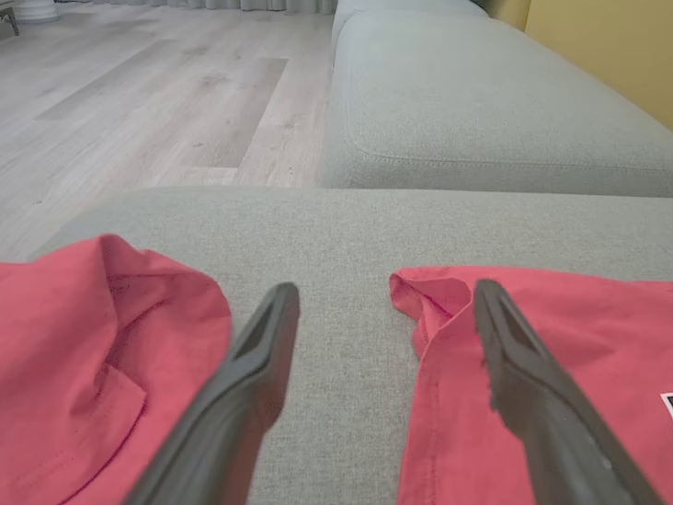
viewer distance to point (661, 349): 9.5 inches
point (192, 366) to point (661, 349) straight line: 10.2 inches
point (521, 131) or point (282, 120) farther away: Point (282, 120)
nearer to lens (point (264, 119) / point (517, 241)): Point (517, 241)
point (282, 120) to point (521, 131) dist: 43.5 inches
